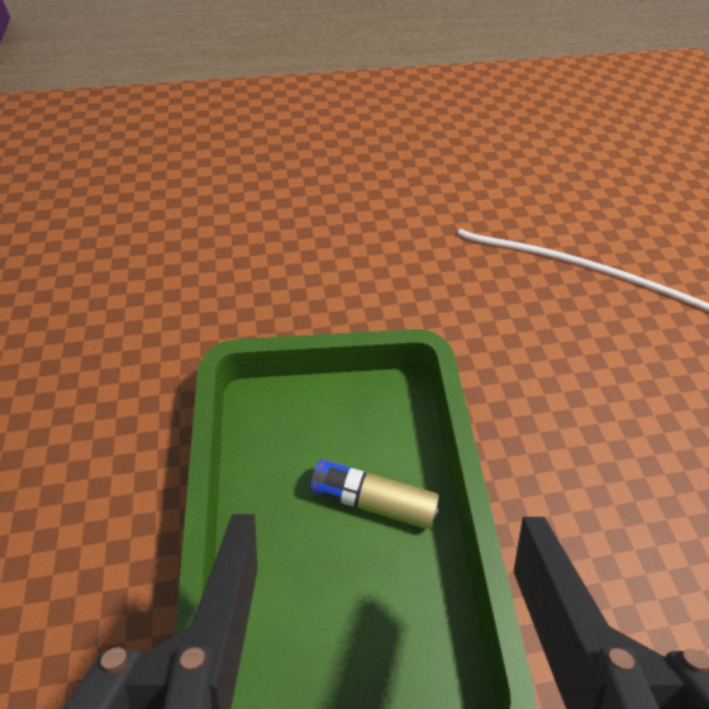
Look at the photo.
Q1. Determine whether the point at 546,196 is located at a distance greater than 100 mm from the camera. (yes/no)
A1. Yes

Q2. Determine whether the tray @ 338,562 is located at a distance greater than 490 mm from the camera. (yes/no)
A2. No

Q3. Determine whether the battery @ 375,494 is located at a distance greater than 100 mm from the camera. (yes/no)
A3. Yes

